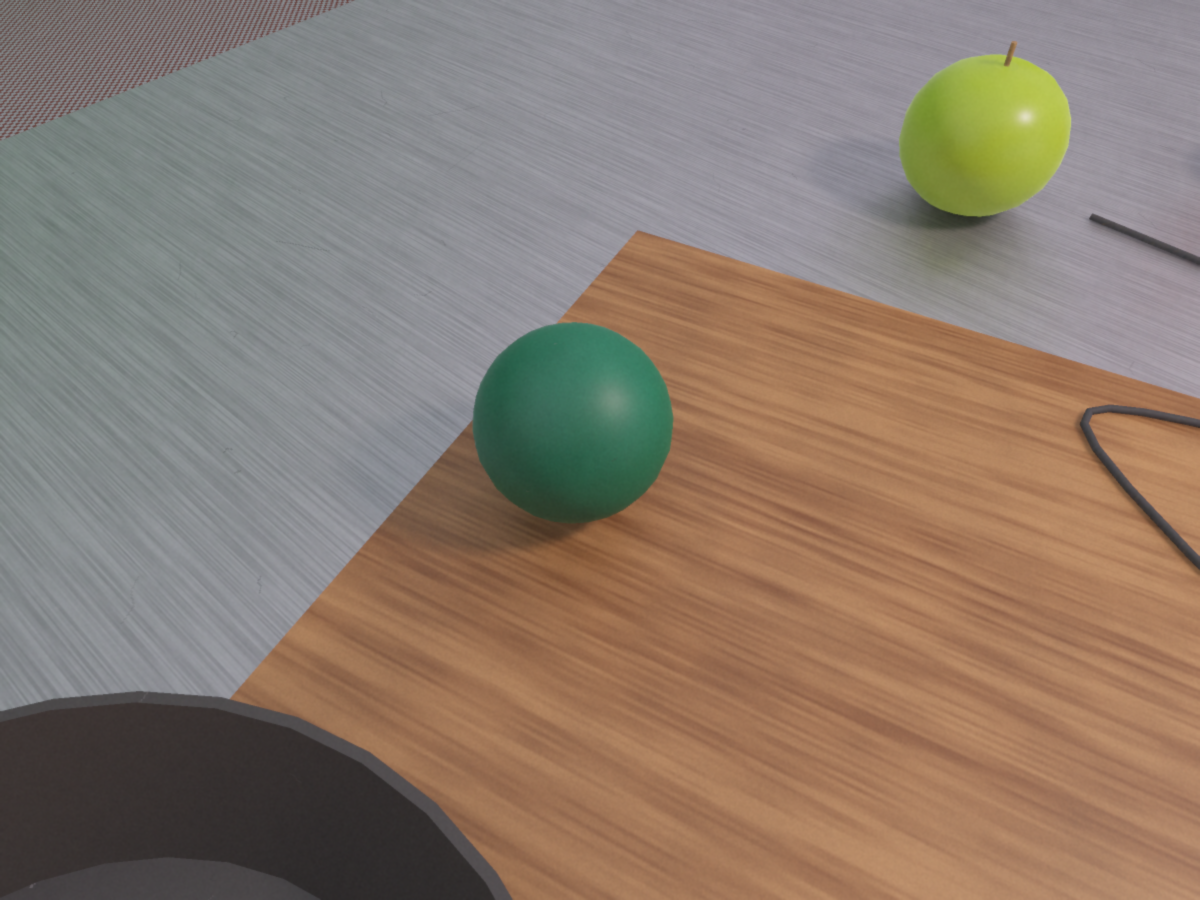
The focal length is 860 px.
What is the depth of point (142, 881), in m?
0.22
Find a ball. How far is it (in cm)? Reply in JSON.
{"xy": [572, 422], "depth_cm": 25.6}
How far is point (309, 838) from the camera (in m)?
0.22
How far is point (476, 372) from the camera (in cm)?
35.5
